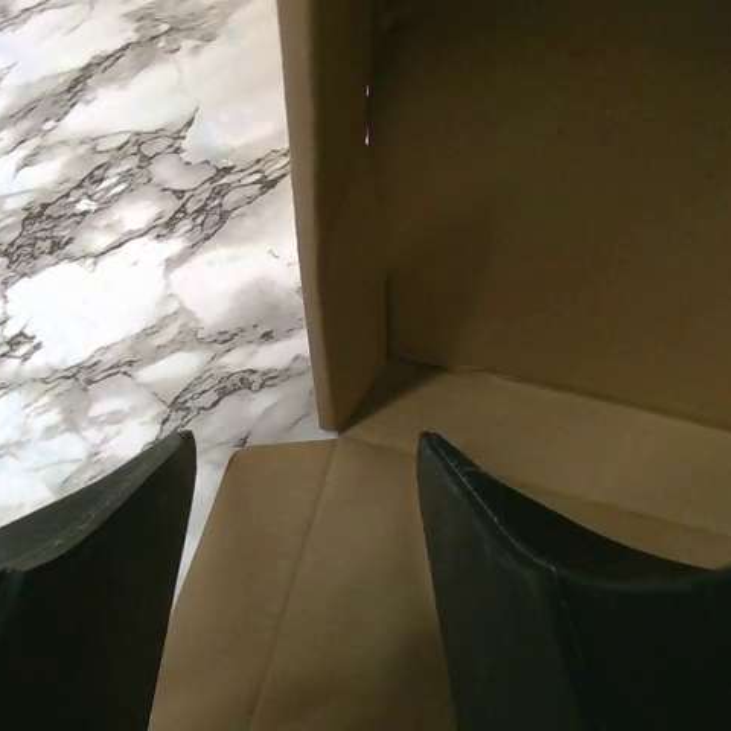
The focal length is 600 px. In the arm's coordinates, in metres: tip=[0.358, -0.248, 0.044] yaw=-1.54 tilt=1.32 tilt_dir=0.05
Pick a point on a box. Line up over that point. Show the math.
Box: pixel (555, 194)
Spot straight below the gripper: (315, 476)
Error right in the picture ≈ 0.054 m
Error up in the picture ≈ 0.033 m
Picture right, in the arm's axes = (cos(yaw), sin(yaw)) = (cos(-1.54), sin(-1.54)) = (0.031, -1.000)
Picture up, in the arm's axes = (-sin(yaw), cos(yaw)) = (1.000, 0.031)
Move = error right · picture right + error up · picture up = 0.054 · (0.031, -1.000) + 0.033 · (1.000, 0.031) = (0.035, -0.053) m
Goal = tip + move = (0.358, -0.248) + (0.035, -0.053) = (0.393, -0.301) m
Length of the move = √(0.035² + (-0.053)²) = 0.064 m
Lined up before moving (within 0.02 m)? 0.064 ≥ 0.02, so no
